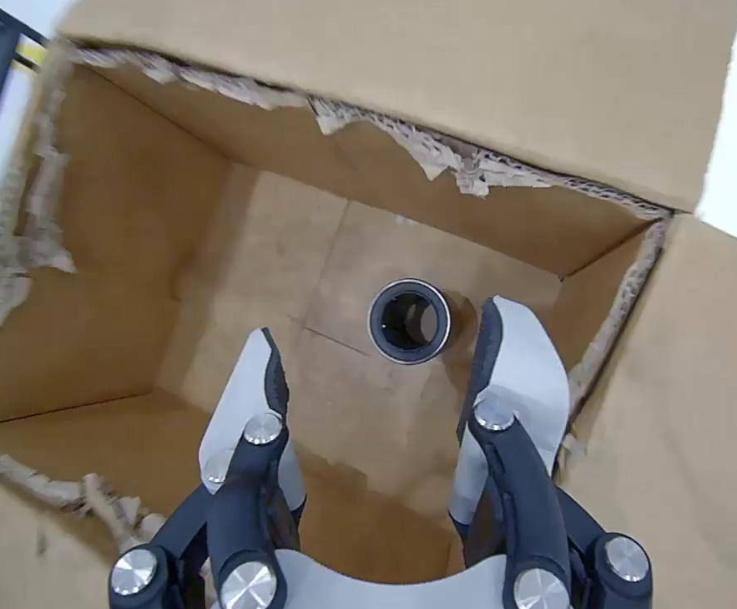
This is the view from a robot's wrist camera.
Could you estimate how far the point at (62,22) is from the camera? Looking through the camera, the point at (62,22) is about 21.1 cm away.
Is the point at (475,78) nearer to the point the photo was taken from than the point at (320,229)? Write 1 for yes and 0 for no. 1
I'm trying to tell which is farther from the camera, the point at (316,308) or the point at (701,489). Ranking the point at (316,308) and the point at (701,489) by depth, the farther comes out as the point at (316,308).
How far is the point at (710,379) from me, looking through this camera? From the lens, the point at (710,379) is about 12.3 cm away.
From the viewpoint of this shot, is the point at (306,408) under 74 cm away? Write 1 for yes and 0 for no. 1
